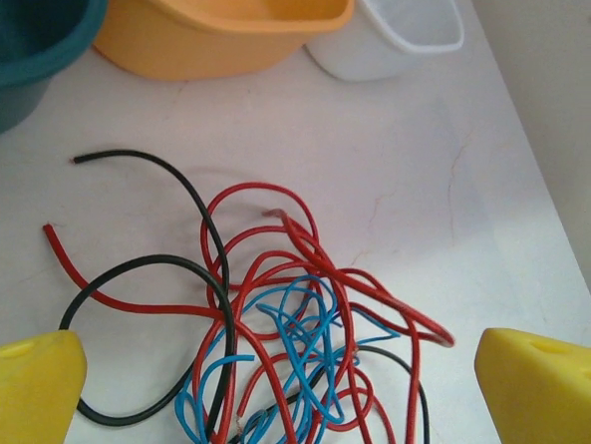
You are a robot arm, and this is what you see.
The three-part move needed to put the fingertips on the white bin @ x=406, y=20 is 5 inches to the right, 3 inches up and 14 inches forward.
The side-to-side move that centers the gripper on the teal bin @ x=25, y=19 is 4 inches to the left.
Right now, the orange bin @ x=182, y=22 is 5 inches from the gripper tips.
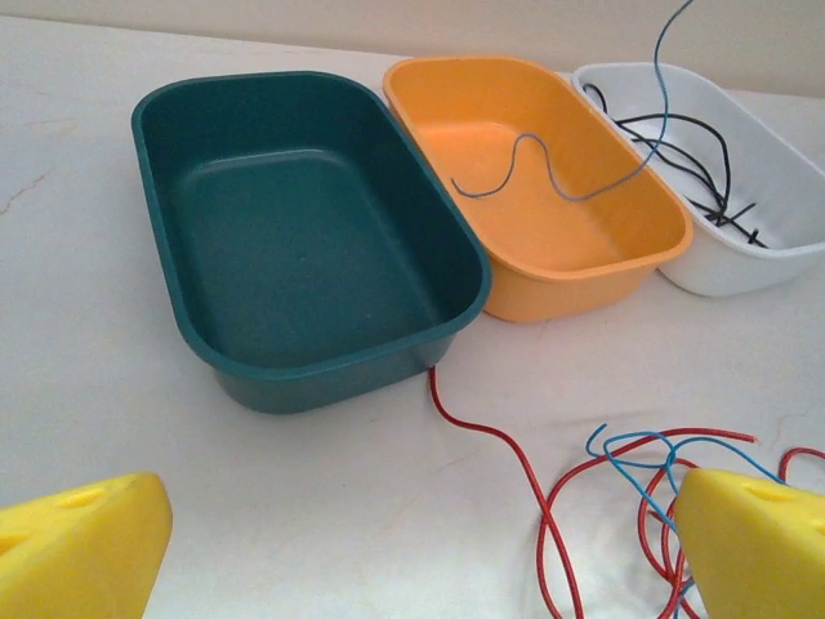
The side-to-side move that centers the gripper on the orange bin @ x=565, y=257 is 4 inches to the right.
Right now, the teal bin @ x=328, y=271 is 10 inches from the gripper tips.
